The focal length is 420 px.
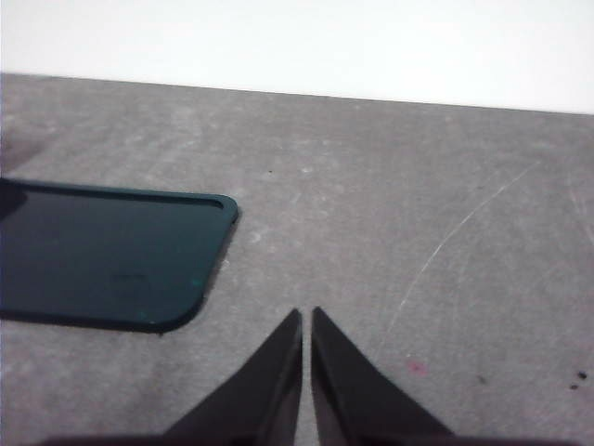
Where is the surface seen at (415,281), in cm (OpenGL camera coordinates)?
(8.4, -4.5, -31.7)

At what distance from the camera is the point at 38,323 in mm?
269

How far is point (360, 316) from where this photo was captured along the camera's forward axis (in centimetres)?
28.5

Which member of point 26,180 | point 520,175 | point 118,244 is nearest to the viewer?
point 118,244

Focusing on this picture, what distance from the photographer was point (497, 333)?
0.277 meters

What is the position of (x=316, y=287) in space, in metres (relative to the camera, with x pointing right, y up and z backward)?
(0.009, -0.048, -0.307)

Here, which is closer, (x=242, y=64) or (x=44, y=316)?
(x=44, y=316)

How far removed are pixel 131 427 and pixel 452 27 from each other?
64.3 cm

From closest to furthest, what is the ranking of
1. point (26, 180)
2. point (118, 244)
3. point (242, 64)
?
point (118, 244) < point (26, 180) < point (242, 64)

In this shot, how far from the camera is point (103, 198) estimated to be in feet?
1.293

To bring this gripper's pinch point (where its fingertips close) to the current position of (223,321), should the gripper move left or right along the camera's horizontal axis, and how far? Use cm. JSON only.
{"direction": "left", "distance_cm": 5.5}

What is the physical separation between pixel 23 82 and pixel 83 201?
1.471 feet

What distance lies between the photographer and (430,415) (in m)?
0.072

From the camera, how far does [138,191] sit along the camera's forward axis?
401 mm

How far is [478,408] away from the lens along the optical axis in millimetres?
231

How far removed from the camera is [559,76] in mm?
639

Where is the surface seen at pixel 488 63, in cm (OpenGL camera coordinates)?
(28.0, 24.1, -64.1)

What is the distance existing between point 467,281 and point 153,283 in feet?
0.761

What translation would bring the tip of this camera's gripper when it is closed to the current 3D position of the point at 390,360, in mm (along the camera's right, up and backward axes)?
(51, -54, -132)

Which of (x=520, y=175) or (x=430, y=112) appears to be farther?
(x=430, y=112)

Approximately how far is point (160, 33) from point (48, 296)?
528mm

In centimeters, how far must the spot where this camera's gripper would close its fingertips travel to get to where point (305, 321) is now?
16.1

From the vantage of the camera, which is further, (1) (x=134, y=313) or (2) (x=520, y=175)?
(2) (x=520, y=175)

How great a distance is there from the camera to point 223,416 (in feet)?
0.233

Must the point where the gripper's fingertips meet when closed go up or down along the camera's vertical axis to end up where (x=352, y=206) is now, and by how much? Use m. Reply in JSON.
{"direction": "up", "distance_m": 0.044}

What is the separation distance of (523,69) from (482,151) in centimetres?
21.4

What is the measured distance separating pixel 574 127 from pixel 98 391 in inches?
26.60
